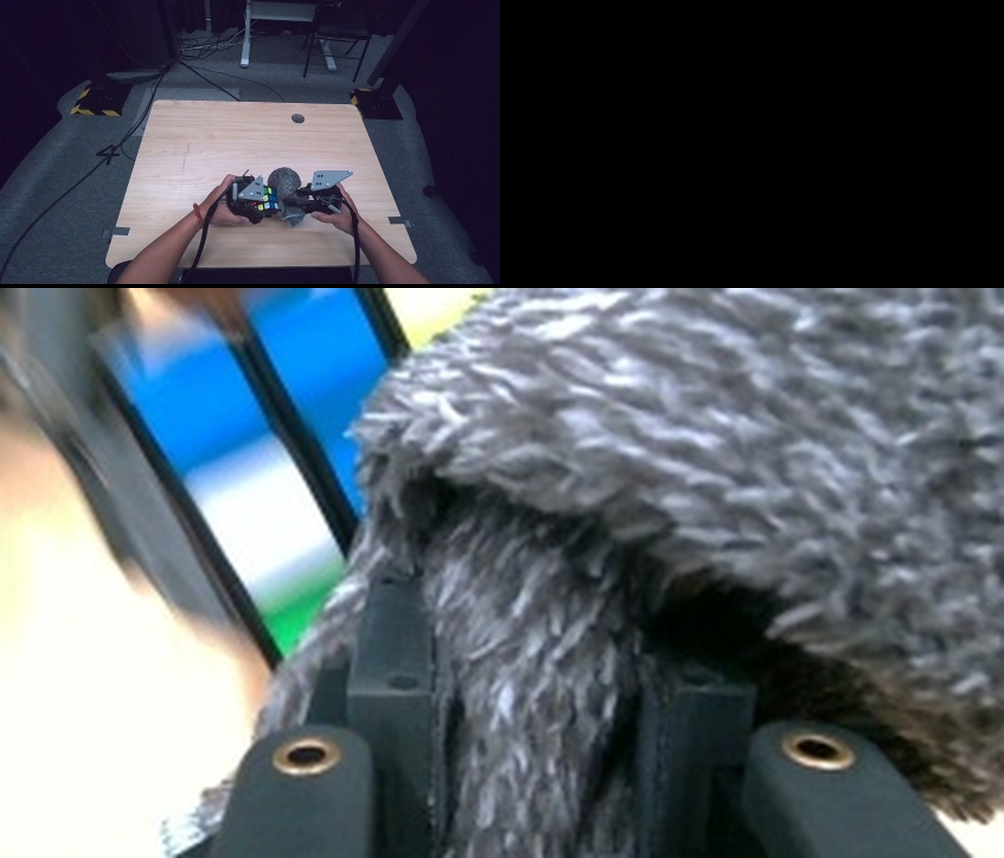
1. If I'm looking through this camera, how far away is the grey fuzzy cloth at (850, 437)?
approximately 7.0cm
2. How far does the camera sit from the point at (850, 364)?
approximately 7.0cm
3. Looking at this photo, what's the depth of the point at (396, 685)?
approximately 7.3cm
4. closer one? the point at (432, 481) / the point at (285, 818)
the point at (285, 818)
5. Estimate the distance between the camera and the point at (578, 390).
approximately 7.3cm
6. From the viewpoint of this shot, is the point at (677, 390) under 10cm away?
yes
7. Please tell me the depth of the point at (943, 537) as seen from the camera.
approximately 7.1cm
